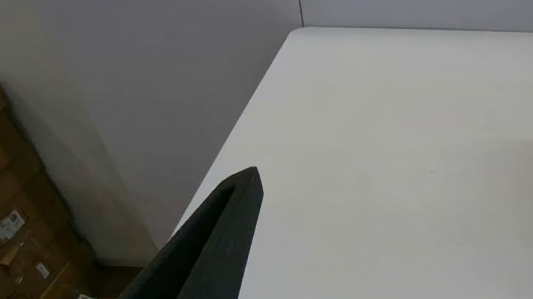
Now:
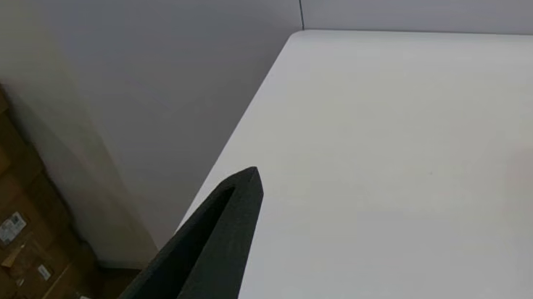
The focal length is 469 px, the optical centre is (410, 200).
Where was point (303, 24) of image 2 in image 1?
[303, 22]
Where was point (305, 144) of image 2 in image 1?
[304, 142]
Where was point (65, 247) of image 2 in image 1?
[64, 246]
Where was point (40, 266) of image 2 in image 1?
[39, 264]
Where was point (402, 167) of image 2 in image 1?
[401, 166]
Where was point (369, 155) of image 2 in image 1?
[369, 153]
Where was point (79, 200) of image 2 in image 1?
[78, 198]
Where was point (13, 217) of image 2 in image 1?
[12, 215]
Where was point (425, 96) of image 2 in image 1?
[425, 94]
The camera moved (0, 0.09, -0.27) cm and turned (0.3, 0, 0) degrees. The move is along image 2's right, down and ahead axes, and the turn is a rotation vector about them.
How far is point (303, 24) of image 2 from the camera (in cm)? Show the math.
Match in image 1: (303, 22)
Lens distortion: small
With the camera's turn undone = (303, 22) rotated by (-0.3, 0, 0) degrees = (303, 25)
Parallax in y = 25 - 24 = 1 px, too small to triangulate
Depth ≈ 72.7 cm
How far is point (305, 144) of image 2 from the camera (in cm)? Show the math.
Match in image 1: (304, 142)
Lens distortion: small
With the camera's turn undone = (304, 142) rotated by (-0.3, 0, 0) degrees = (304, 144)
Parallax in x = 304 - 305 = -1 px, too small to triangulate
Depth ≈ 49.6 cm
